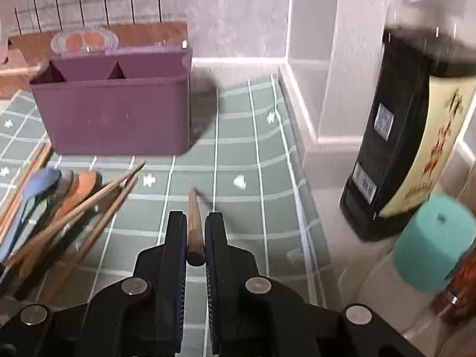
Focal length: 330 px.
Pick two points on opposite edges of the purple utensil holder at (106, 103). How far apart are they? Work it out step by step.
True span ≈ 13.0 cm
Edge pixels: (110, 51), (112, 155)
Apparent span = sqrt((112 - 110)^2 + (155 - 51)^2) = 104 px
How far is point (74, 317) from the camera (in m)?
0.066
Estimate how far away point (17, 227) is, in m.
0.299
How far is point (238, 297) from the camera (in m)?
0.075
